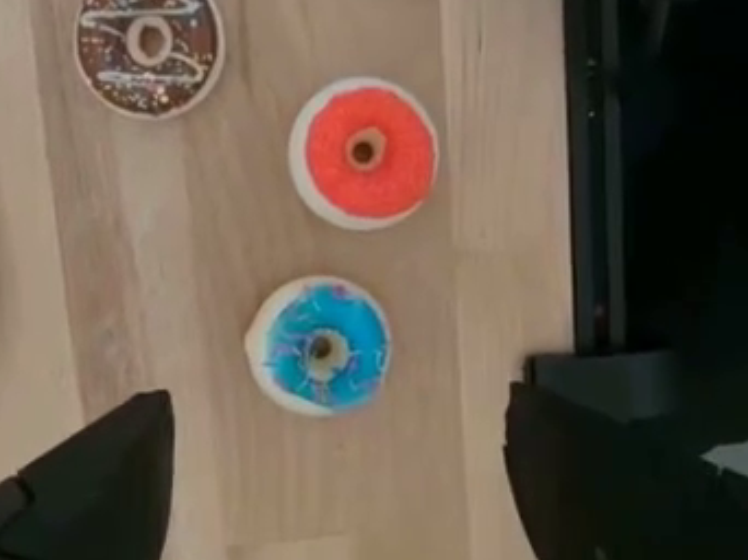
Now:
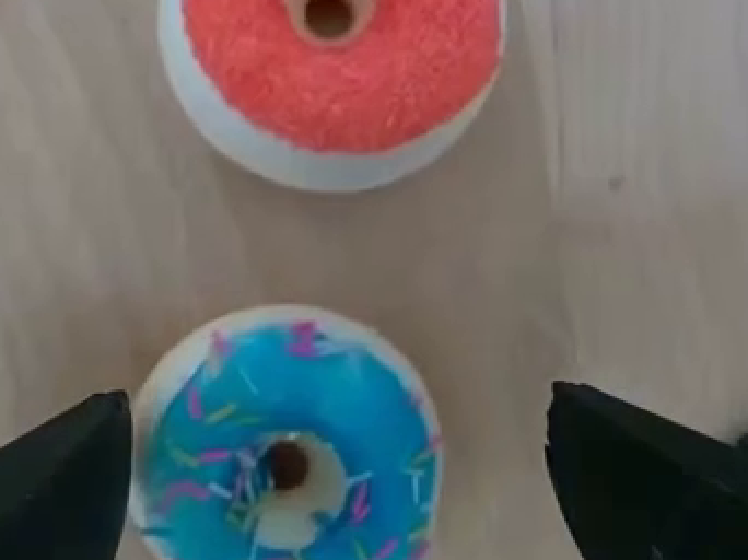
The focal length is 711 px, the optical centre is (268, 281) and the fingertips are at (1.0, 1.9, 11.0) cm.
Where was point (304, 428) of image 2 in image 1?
[334, 328]
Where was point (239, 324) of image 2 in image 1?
[311, 283]
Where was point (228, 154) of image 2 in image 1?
[316, 211]
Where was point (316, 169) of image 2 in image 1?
[354, 222]
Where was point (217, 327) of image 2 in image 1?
[302, 282]
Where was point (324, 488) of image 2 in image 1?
[338, 358]
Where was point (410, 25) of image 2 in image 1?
[397, 167]
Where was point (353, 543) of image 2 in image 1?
[348, 378]
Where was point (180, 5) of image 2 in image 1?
[304, 152]
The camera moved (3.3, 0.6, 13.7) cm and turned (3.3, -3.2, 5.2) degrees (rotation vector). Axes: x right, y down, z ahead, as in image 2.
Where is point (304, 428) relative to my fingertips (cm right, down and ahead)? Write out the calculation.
In image 1: (334, 328)
Lens distortion: small
With the camera's turn undone = (334, 328) rotated by (-3.3, 3.2, -5.2) degrees = (381, 362)
Disparity in x = 381 - 304 = 77 px
Pixels from centre = 381 - 268 = 113 px
Depth = (focal length * move right - pixels from centre * move ahead) / disparity = (711 * 3.3 - 113 * 13.7) / 77 = (2346.3 - 1548.1) / 77 = 798.2 / 77 = 10.4 cm
Right of the camera = (x - centre x) * depth / focal length = (304 - 268) * 10.4 / 711 = 0.5 cm
Down from the camera = (y - centre y) * depth / focal length = (428 - 281) * 10.4 / 711 = 2.2 cm
Offset = (right, down, depth) - fingertips = (0.5, 2.2, 10.4) - (1.0, 1.9, 11.0) = (-0.5, 0.3, -0.6) cm
Between the fingers? yes
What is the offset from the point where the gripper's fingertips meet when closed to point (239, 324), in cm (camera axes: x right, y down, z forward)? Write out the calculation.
In image 1: (311, 283)
Lens distortion: small
With the camera's turn undone = (311, 283) rotated by (-3.3, 3.2, -5.2) degrees = (353, 318)
Disparity in x = 353 - 239 = 114 px
Pixels from centre = 353 - 268 = 85 px
Depth = (focal length * move right - pixels from centre * move ahead) / disparity = (711 * 3.3 - 85 * 13.7) / 114 = (2346.3 - 1164.5) / 114 = 1181.8 / 114 = 10.4 cm
Right of the camera = (x - centre x) * depth / focal length = (239 - 268) * 10.4 / 711 = -0.4 cm
Down from the camera = (y - centre y) * depth / focal length = (324 - 281) * 10.4 / 711 = 0.6 cm
Offset = (right, down, depth) - fingertips = (-0.4, 0.6, 10.4) - (1.0, 1.9, 11.0) = (-1.4, -1.3, -0.6) cm
Between the fingers? maybe
